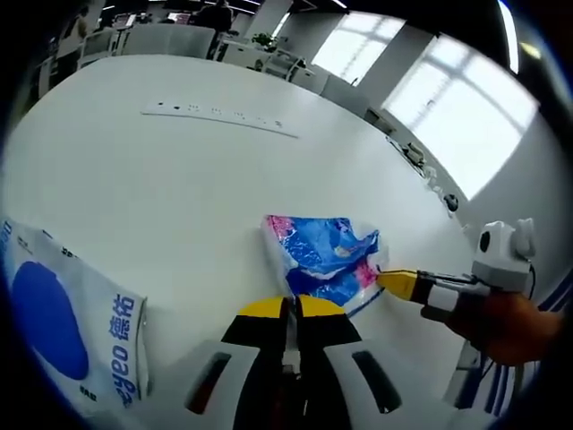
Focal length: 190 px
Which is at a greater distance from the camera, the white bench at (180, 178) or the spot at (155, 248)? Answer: The white bench at (180, 178).
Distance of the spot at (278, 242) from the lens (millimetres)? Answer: Roughly 140mm.
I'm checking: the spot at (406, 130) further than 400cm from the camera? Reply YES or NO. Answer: NO.
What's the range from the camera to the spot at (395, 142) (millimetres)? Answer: Roughly 1237mm.
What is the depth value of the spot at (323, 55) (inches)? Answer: Roughly 116.9in.
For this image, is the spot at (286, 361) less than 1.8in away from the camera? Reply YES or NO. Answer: NO.
